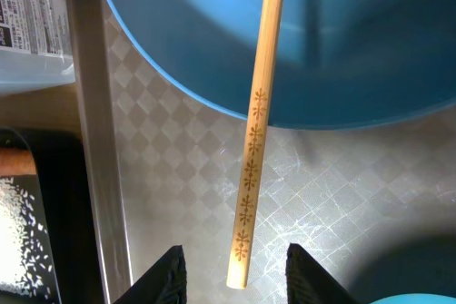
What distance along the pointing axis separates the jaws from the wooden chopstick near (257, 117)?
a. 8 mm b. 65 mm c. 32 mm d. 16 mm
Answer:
c.
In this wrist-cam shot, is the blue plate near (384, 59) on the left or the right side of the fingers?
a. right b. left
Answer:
a.
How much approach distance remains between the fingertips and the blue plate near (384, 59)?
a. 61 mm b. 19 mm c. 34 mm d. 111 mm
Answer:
a.
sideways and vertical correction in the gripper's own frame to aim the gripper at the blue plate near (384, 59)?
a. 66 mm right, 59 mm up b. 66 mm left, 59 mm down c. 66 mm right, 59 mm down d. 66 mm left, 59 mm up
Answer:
a.
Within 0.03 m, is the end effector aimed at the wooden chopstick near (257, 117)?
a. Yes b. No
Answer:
b.
